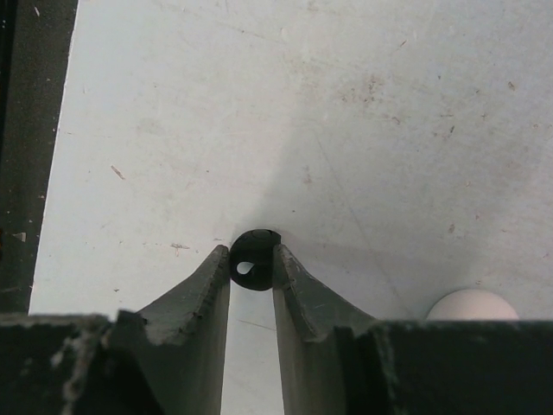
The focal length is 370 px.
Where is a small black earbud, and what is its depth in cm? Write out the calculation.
Position in the image: (255, 252)
Endpoints: (246, 288), (258, 229)
Size in the image = √((258 - 246)² + (288 - 229)²) = 60 px
True size ≈ 2.7 cm
Distance = focal length · true size / size in the image = 370 · 2.7 / 60 = 16.7 cm
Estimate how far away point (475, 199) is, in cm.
15.7
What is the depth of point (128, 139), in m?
0.143
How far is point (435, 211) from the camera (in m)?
0.158
